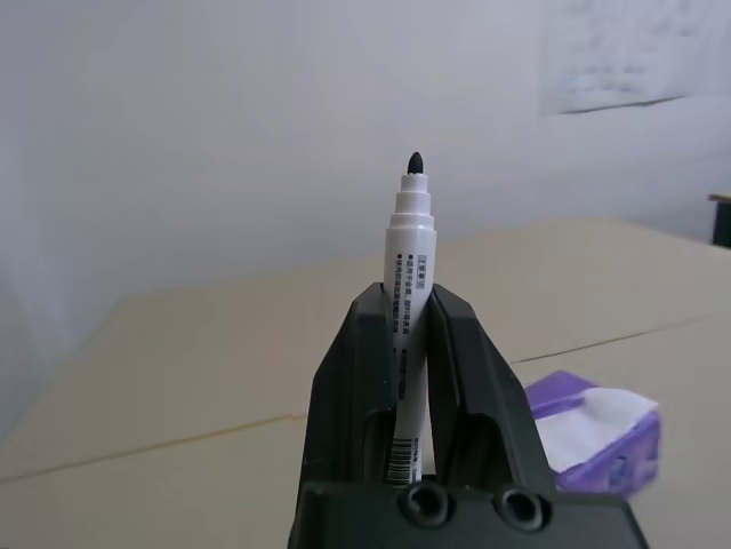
Input: Determine whether pixel (324, 244) or pixel (115, 399) is closer to the camera.
Output: pixel (115, 399)
Input: Estimate depth: pixel (200, 193).
Output: 0.985 m
Input: please estimate depth for pixel (231, 310)
Output: 0.768 m
Input: Depth estimate for pixel (90, 239), please.
Output: 0.951 m
Input: How far does pixel (385, 414) lie from the point of view of this shot?
Output: 0.079 m
Input: Give me the range from the camera to pixel (553, 81).
Output: 1.139 m
